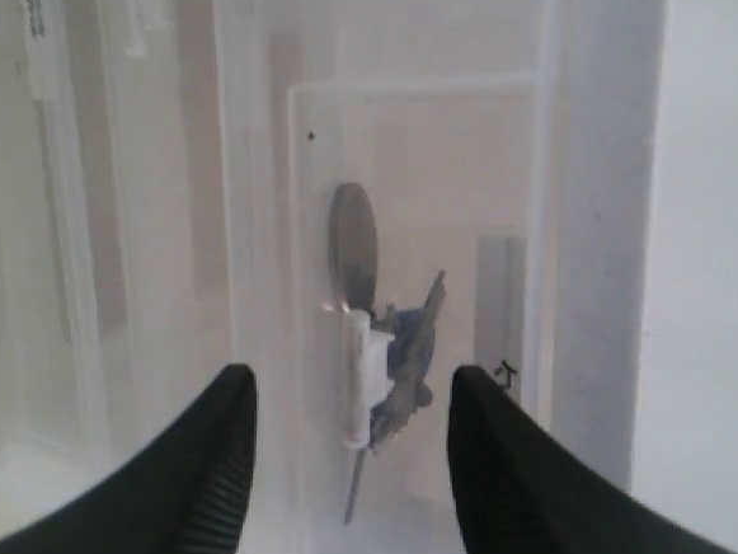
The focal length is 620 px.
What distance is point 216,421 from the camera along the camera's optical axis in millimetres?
93

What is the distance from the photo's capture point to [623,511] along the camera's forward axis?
7.4 centimetres

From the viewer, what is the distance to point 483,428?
0.096m

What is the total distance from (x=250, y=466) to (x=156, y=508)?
0.130 ft

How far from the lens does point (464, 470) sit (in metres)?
0.108

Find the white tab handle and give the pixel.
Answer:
(357, 383)

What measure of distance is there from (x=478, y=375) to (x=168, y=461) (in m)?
0.054

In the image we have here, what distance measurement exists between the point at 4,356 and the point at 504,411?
205mm

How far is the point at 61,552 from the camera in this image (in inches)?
2.45

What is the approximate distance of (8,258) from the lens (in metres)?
0.224

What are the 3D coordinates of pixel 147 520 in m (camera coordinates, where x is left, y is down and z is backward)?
(0.024, 0.026, -0.069)

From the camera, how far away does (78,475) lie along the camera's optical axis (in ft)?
0.802

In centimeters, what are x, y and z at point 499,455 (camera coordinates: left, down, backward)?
(-1.8, 2.5, -8.9)

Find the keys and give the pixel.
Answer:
(408,355)

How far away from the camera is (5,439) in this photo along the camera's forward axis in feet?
0.790

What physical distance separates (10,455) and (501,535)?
220 mm
